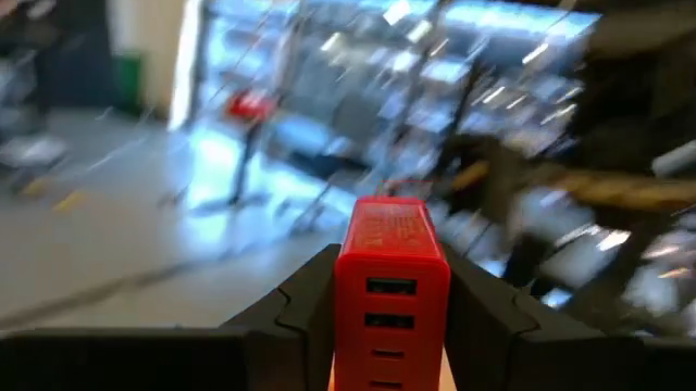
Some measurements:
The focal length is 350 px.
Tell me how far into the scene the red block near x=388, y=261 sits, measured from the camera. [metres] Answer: approx. 0.085 m
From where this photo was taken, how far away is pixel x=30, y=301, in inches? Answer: approx. 59.9 in
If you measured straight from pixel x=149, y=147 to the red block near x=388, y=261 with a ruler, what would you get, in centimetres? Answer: approx. 440.0 cm
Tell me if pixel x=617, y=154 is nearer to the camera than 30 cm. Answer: yes
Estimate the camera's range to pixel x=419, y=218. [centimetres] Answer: approx. 11.4 cm
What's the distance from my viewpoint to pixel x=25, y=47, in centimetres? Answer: approx. 287.7 cm
